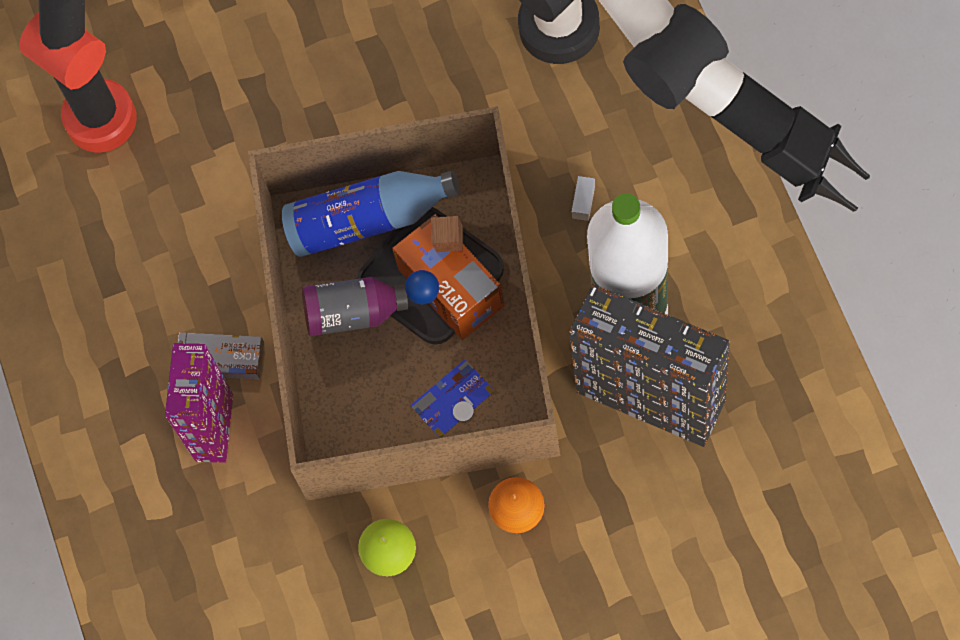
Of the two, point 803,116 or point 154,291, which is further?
point 154,291

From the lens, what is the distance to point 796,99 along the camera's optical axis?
361.9 centimetres

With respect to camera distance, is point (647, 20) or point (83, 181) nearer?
point (647, 20)

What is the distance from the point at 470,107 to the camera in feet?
9.16

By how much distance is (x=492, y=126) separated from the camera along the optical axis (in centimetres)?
268.6

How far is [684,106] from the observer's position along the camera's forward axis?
276.8cm

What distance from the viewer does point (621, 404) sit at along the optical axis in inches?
102.63

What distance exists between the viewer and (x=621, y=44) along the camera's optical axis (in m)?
2.81

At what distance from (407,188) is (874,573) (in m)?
0.70

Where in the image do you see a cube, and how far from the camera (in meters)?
(447, 234), 2.612 meters

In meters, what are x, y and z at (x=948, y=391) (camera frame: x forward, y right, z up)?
(3.425, 0.712, -0.109)

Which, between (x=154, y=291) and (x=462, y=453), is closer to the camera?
(x=462, y=453)

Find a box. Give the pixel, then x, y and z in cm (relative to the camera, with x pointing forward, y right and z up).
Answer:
(649, 364), at (243.2, 18.3, -4.8)

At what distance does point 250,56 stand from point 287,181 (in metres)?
0.20

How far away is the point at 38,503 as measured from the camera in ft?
11.41

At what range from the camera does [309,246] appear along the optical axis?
8.812ft

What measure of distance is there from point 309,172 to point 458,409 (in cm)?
34.5

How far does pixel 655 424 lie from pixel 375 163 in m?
0.47

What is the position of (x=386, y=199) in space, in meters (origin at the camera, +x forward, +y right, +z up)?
(2.647, -0.110, 0.142)
